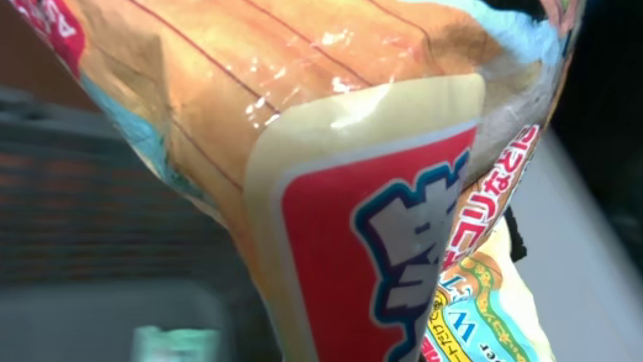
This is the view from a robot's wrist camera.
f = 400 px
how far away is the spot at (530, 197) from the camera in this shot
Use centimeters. 56.2
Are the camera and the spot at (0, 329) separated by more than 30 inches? No
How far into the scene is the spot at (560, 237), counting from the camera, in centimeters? 52.8
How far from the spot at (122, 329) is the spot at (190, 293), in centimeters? 8.1
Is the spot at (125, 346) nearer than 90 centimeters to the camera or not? Yes
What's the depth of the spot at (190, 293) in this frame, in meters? 0.490
